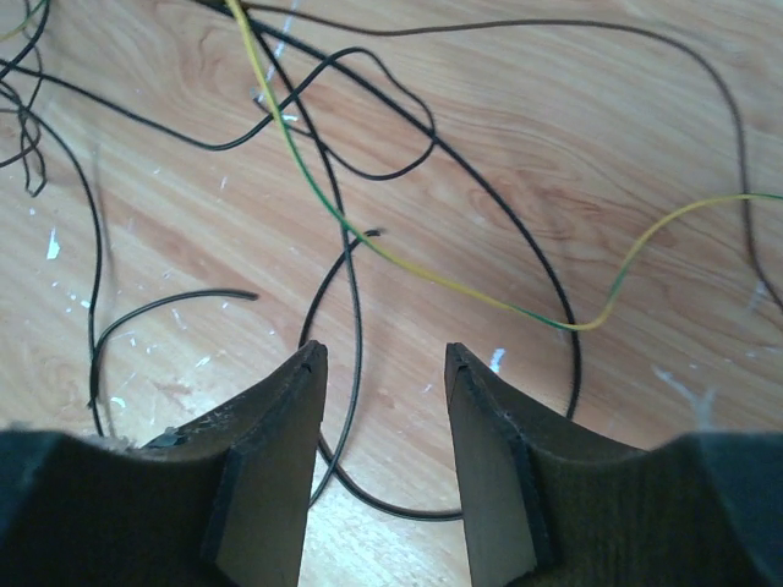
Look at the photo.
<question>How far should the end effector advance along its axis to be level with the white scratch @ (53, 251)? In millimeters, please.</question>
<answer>About 110 mm.</answer>
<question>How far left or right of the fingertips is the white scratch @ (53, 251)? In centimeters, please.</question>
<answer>Left: 18.6 cm.</answer>
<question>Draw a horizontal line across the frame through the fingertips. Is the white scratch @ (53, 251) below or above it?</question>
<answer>Above.</answer>
